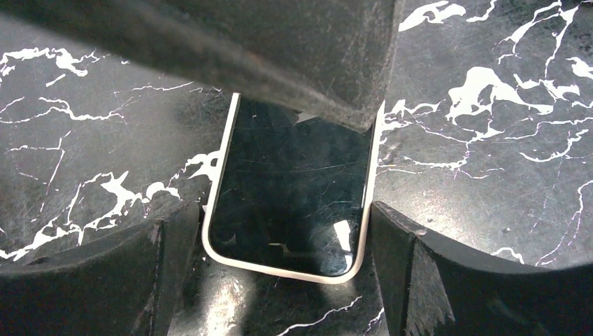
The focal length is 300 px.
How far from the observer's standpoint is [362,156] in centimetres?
15.7

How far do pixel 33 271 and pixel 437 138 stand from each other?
0.550 feet

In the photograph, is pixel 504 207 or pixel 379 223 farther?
pixel 504 207

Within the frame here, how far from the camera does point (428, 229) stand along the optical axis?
4.13 inches

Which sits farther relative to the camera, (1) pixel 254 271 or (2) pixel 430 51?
(2) pixel 430 51

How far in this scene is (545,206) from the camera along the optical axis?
0.509ft

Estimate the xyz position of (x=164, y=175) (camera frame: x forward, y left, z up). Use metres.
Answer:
(0.157, 0.069, -0.002)

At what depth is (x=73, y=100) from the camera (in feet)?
0.542

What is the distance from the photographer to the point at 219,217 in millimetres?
151

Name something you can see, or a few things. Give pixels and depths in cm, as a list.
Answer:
- phone [290, 185]: 15.3 cm
- table [489, 140]: 16.2 cm

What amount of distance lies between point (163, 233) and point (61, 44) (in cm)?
14.4

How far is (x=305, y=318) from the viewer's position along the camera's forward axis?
14.5 centimetres

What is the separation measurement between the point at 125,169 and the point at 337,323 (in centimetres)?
13.2

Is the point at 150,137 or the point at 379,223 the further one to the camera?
the point at 150,137

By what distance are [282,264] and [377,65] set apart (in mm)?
110

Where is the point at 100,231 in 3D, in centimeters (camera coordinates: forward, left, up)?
(15.2, 9.9, -3.0)

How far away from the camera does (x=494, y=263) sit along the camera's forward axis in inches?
2.81

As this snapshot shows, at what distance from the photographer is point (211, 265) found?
14.9 centimetres
